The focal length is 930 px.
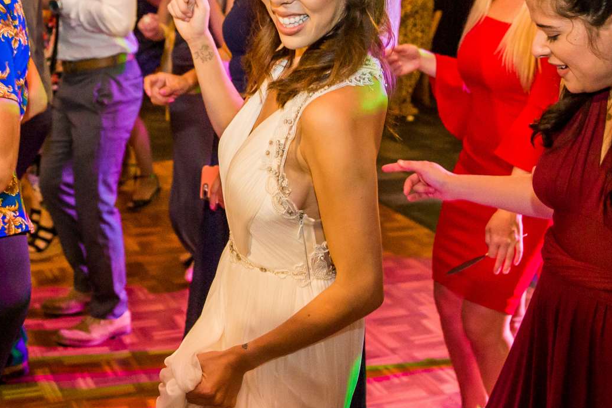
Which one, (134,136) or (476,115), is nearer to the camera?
(476,115)

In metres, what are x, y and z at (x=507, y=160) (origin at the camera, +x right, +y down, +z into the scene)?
(0.51, -0.12, 2.50)

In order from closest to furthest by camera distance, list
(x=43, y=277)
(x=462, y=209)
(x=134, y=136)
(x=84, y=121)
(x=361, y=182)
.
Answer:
(x=361, y=182) < (x=462, y=209) < (x=84, y=121) < (x=43, y=277) < (x=134, y=136)

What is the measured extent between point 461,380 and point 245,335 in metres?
1.37

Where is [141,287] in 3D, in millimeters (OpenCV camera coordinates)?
(-721, 367, 4049)

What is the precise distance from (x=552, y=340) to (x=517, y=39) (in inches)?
44.4

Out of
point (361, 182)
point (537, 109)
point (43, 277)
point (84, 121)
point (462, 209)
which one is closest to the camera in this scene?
point (361, 182)

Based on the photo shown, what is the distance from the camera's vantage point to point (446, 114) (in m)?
3.04

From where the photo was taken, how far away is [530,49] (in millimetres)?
2523

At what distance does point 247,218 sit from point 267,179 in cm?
9

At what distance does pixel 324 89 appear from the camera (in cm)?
160

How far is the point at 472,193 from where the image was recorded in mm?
2091

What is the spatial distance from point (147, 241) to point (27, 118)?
207 centimetres

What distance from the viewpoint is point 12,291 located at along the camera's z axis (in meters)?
1.68

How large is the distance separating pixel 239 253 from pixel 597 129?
67 cm

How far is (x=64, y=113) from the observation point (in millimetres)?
3445

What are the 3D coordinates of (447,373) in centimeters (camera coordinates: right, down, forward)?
(49, 60, 350)

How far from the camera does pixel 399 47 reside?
110 inches

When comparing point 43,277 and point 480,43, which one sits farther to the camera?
point 43,277

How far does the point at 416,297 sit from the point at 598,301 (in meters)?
2.51

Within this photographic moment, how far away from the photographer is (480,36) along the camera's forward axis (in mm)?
2822

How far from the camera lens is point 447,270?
2.88 metres
